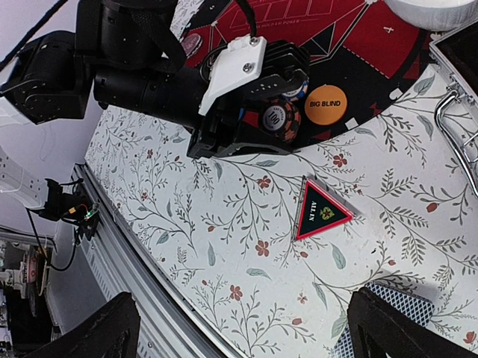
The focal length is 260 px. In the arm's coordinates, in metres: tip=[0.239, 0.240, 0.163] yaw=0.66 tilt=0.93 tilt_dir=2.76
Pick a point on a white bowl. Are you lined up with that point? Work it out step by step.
White bowl: pixel (434, 15)
Spot straight below the gripper: (338, 275)
Gap right in the image: about 0.151 m
Gap up in the image: about 0.202 m
Image right, in the arm's axes = (cos(yaw), sin(yaw)) = (cos(0.66), sin(0.66)) = (0.790, 0.613)
Image up, in the arm's axes = (-sin(yaw), cos(yaw)) = (-0.613, 0.790)
Move = gap right * image right + gap up * image up = 0.151 * (0.790, 0.613) + 0.202 * (-0.613, 0.790) = (-0.005, 0.252) m
Target = tip + move = (0.239, 0.240) + (-0.005, 0.252) = (0.234, 0.492) m
Distance to move = sqrt((-0.005)^2 + 0.252^2) = 0.252 m
Lined up (within 0.02 m)? 0.252 >= 0.02, so no
